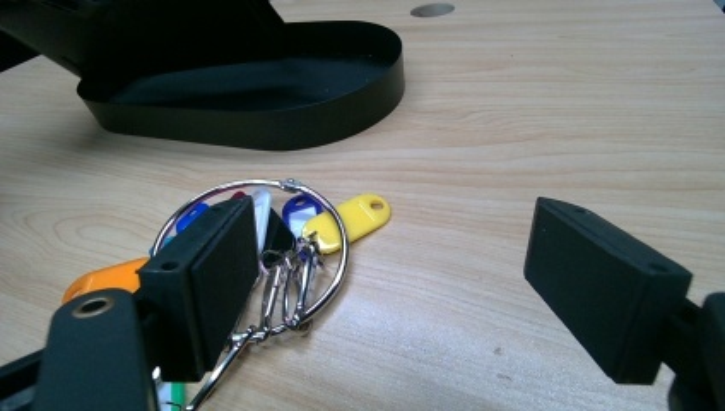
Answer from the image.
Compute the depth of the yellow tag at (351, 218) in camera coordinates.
Roughly 183 mm from the viewpoint.
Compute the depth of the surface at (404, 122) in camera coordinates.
Roughly 252 mm from the viewpoint.
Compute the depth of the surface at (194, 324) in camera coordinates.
Roughly 68 mm from the viewpoint.
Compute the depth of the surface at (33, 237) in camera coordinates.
Roughly 221 mm from the viewpoint.
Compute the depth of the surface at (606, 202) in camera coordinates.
Roughly 173 mm from the viewpoint.
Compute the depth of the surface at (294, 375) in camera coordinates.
Roughly 136 mm from the viewpoint.
